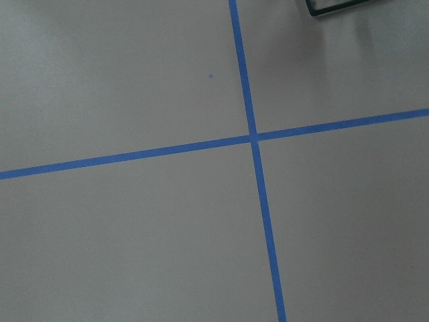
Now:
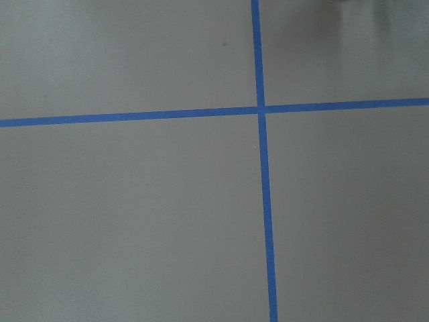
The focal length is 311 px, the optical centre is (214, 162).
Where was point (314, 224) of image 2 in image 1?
[317, 246]
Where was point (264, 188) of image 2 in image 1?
[264, 215]
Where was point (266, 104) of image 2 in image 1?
[258, 132]
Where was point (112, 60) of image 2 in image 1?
[101, 102]
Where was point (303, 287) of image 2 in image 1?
[312, 309]
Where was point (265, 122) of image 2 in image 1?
[258, 149]
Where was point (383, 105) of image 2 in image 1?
[373, 122]
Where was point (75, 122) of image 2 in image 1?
[70, 168]
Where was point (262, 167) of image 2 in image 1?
[260, 194]
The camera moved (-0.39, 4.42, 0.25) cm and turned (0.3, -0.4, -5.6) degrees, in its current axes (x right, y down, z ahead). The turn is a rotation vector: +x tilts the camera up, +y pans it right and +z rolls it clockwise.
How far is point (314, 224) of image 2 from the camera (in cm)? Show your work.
Same point in image 1: (317, 246)
Lens distortion: small
Corrected for the turn = (317, 246) rotated by (-0.3, 0.4, 5.6) degrees = (311, 258)
Parallax in y = 258 - 224 = 34 px
Pixels from centre = 258 - 162 = 96 px
Depth = (focal length * move down - pixels from centre * move ahead) / parallax = (311 * 4.42 - 96 * 0.25) / 34 = (1374.62 - 24) / 34 = 1350.62 / 34 = 39.7 cm
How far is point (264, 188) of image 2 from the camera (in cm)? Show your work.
Same point in image 1: (264, 215)
Lens distortion: small
Corrected for the turn = (264, 215) rotated by (-0.3, 0.4, 5.6) degrees = (261, 221)
Parallax in y = 221 - 188 = 33 px
Pixels from centre = 221 - 162 = 59 px
Depth = (focal length * move down - pixels from centre * move ahead) / parallax = (311 * 4.42 - 59 * 0.25) / 33 = (1374.62 - 14.75) / 33 = 1359.87 / 33 = 41.2 cm
